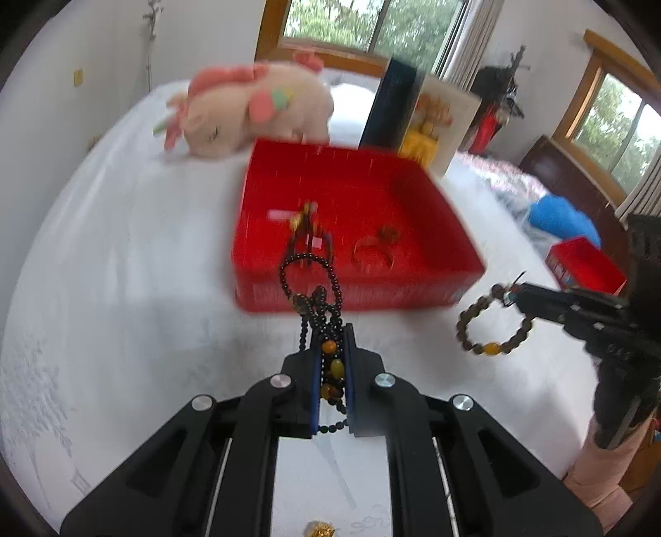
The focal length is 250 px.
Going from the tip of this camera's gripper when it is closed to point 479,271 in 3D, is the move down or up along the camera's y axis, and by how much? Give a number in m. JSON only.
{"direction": "up", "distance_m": 0.035}

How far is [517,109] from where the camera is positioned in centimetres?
148.8

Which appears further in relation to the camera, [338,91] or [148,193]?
[338,91]

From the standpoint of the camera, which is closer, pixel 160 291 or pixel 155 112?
pixel 160 291

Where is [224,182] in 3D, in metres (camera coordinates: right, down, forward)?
(-0.154, -0.129, 0.329)

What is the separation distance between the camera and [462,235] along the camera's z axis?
0.892ft

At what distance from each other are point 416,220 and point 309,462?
1.091ft

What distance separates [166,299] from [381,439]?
236 millimetres

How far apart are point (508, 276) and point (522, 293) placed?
0.248m

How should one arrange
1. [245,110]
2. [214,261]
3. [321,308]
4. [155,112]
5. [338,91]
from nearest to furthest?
[321,308] < [214,261] < [245,110] < [155,112] < [338,91]

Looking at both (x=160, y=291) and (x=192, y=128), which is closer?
(x=160, y=291)

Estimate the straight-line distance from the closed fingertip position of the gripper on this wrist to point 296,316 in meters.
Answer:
0.107

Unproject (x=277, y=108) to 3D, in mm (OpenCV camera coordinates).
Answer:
(-79, -241, 315)

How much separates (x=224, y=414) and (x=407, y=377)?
0.191 m

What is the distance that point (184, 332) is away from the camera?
7.74 inches

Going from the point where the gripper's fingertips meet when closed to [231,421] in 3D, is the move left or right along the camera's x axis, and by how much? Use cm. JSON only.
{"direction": "left", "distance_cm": 3.1}

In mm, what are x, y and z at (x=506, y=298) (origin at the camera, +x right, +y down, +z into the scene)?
(131, 20, 156)

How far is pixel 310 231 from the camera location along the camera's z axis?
0.297m

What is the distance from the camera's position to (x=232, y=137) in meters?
0.335

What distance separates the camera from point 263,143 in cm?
30.6

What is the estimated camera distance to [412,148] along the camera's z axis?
41.4 centimetres

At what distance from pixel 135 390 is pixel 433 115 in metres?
0.571

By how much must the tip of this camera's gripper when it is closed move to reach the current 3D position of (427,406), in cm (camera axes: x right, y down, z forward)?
(2.9, 0.6, -6.6)

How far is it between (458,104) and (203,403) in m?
0.549

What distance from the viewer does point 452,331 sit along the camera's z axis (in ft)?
0.846

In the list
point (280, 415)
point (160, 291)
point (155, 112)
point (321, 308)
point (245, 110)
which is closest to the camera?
point (280, 415)

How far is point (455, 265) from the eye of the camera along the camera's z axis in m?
0.279
